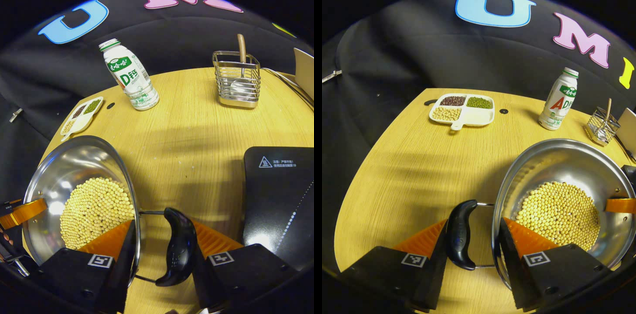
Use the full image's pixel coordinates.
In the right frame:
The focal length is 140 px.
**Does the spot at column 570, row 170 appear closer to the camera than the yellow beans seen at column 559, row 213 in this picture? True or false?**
false

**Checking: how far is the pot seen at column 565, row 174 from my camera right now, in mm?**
215 mm

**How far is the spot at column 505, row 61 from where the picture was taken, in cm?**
43.2 cm

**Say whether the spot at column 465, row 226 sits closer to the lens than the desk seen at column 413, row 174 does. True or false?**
true

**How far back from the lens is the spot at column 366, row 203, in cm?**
16.6 cm

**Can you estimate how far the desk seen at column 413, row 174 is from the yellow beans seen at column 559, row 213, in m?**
0.255 m

